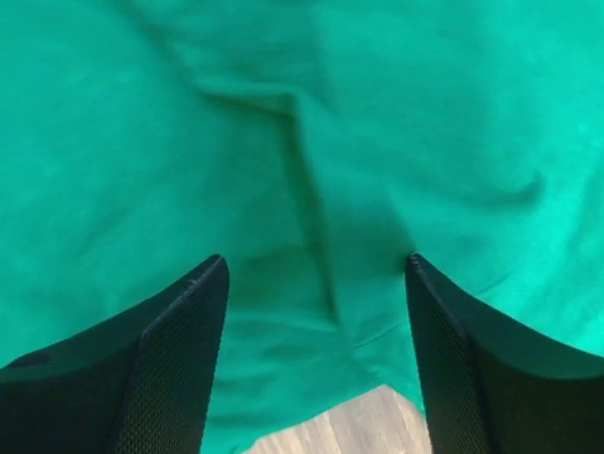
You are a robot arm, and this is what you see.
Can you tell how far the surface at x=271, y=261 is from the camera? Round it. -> 0.18 metres
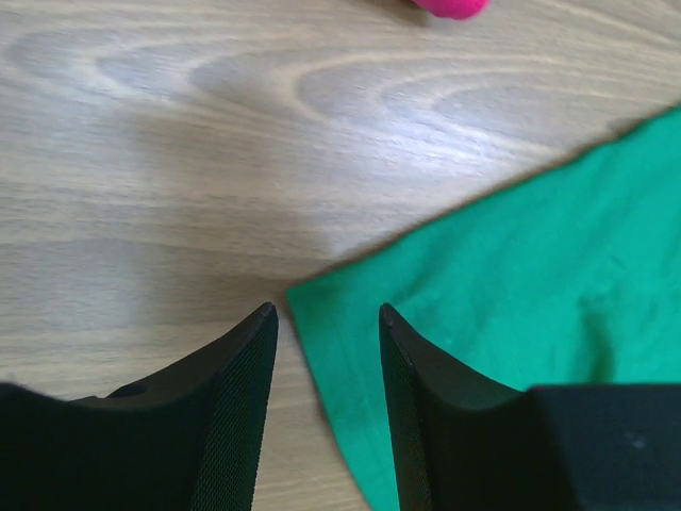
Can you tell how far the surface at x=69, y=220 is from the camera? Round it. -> 0.14 metres
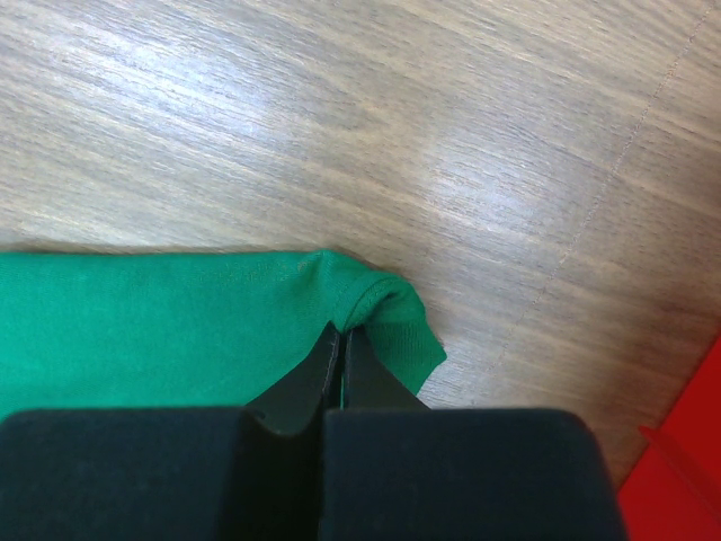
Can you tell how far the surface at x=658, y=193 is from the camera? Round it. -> 0.14 metres
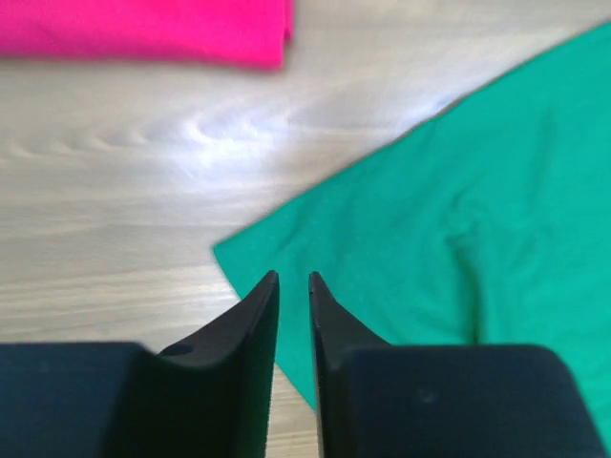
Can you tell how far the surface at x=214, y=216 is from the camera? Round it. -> 0.25 metres
